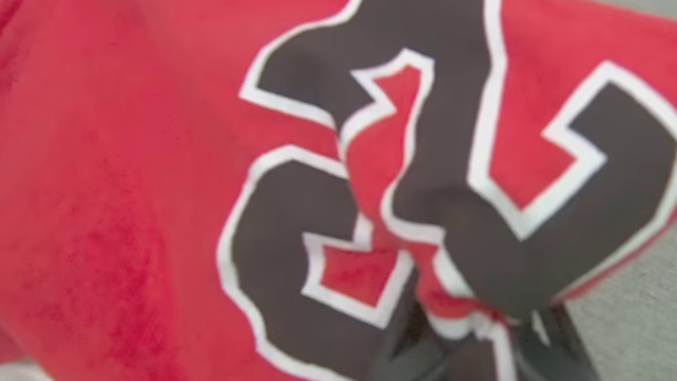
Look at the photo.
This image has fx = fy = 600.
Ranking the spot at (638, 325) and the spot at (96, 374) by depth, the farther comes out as the spot at (638, 325).
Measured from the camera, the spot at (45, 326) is 14.4 centimeters away.
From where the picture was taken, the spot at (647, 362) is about 20.9 centimeters away.
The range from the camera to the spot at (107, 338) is 14.0 centimeters.
